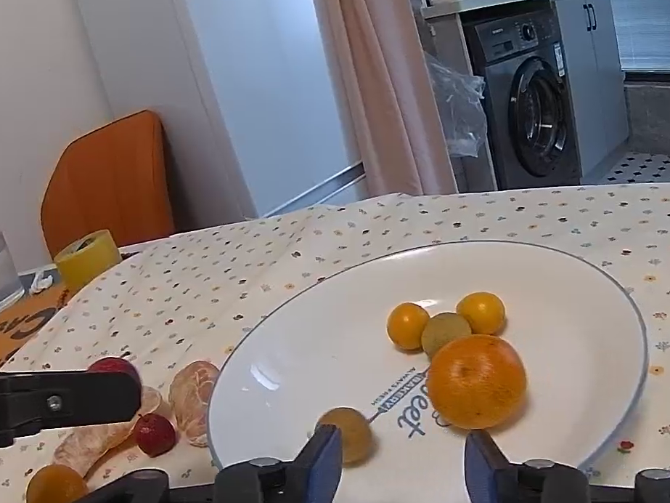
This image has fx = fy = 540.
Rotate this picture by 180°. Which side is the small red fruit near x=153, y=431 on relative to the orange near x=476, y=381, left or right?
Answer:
Right.
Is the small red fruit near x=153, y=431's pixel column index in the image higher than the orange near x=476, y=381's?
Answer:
No.
